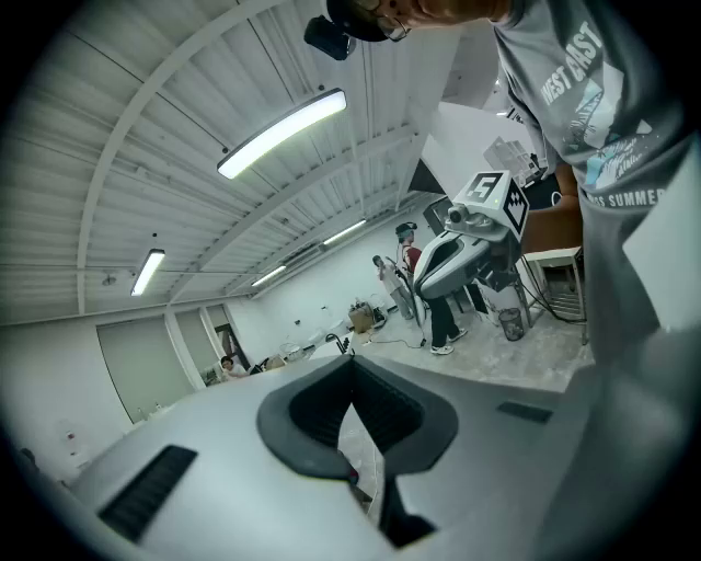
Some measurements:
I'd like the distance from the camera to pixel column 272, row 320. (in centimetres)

501.7 centimetres

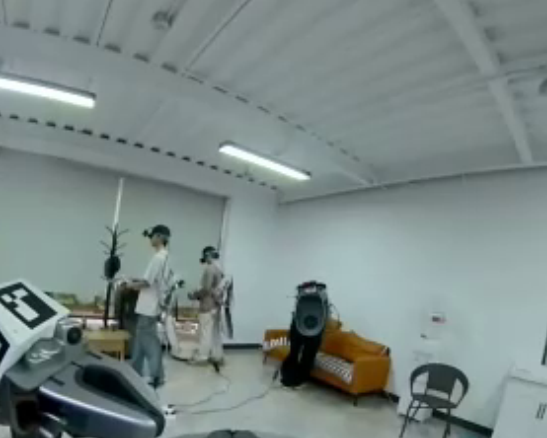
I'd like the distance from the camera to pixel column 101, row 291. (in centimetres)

369.4 centimetres

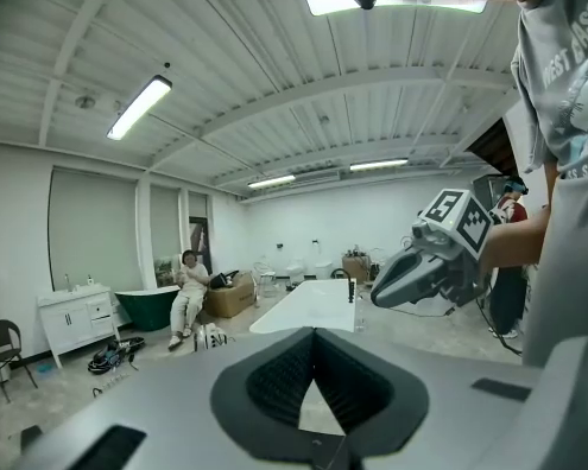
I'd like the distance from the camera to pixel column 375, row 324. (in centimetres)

195.3 centimetres

